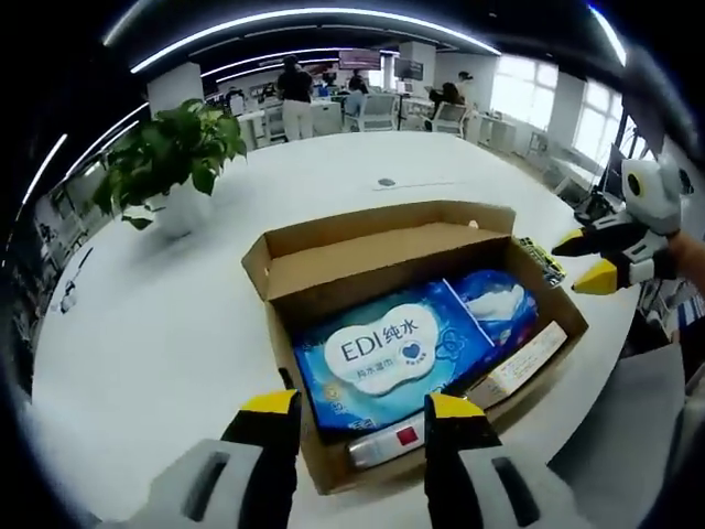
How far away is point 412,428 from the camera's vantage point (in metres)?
0.167

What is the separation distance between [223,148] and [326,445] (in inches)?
21.13

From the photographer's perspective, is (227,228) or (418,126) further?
(418,126)

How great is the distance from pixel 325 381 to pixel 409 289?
12.4cm

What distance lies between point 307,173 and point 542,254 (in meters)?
0.598

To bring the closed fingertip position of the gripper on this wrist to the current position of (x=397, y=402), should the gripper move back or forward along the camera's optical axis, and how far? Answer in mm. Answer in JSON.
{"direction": "forward", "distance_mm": 58}

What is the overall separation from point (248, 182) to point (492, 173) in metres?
0.779

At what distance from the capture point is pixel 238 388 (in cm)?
21.3

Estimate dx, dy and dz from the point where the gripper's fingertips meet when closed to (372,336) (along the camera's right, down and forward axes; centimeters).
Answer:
(1.1, -0.4, 8.9)

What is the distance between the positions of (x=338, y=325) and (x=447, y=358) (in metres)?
0.109

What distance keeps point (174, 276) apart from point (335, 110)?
115.32 inches

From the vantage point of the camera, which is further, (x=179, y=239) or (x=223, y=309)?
(x=179, y=239)

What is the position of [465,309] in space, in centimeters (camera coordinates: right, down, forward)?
(10.2, 2.2, 21.6)

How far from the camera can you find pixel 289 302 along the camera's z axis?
0.190 m

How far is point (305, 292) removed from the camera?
191 mm

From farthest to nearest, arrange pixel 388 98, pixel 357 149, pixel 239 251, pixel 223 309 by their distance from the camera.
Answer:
pixel 388 98
pixel 357 149
pixel 239 251
pixel 223 309

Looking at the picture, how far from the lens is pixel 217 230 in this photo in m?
0.401

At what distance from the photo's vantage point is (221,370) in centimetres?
22.5

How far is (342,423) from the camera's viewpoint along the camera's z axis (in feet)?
0.555

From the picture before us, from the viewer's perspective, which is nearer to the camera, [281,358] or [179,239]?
[281,358]

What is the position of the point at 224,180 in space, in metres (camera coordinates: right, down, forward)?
(-0.443, -0.339, 0.584)

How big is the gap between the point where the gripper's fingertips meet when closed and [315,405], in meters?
0.080

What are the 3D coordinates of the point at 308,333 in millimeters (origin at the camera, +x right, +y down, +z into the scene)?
(-53, 45, 219)

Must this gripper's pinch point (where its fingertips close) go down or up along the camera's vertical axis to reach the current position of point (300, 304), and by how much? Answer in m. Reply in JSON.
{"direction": "up", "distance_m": 0.035}

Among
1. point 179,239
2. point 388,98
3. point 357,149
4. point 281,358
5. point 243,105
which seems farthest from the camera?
point 243,105

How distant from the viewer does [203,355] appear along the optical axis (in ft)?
0.768

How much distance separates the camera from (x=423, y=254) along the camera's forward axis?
221mm
